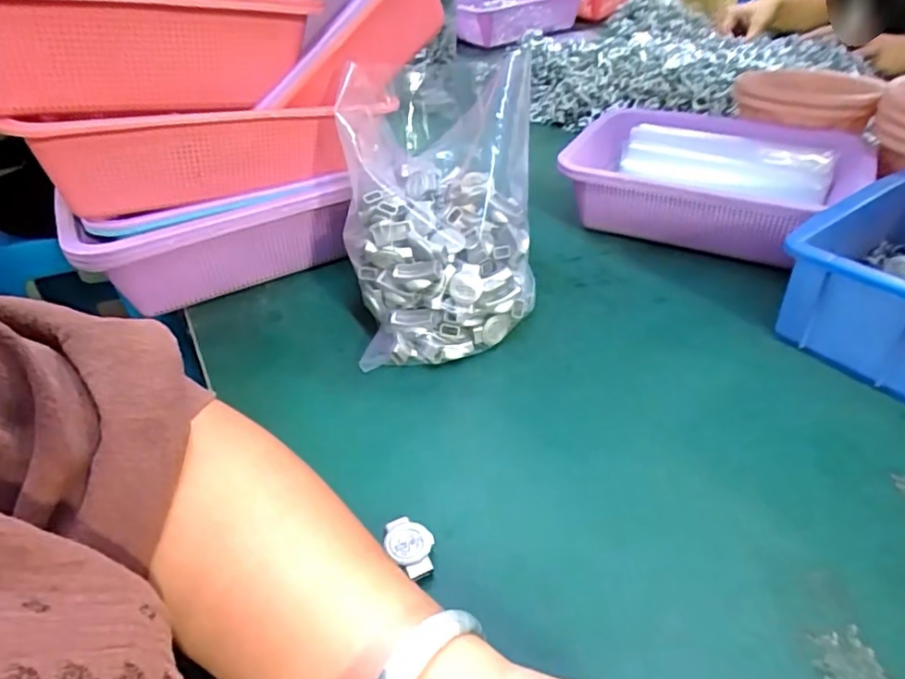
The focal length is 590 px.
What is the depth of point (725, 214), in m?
0.561
